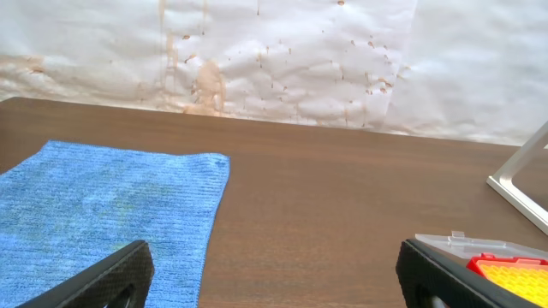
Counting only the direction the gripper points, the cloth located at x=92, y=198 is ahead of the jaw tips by 202 mm.
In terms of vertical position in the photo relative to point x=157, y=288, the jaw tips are further up.
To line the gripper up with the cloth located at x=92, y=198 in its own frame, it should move 237 mm to the left and 130 mm down.
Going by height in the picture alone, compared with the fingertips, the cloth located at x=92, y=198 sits higher.
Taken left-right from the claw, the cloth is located 237 mm to the left.
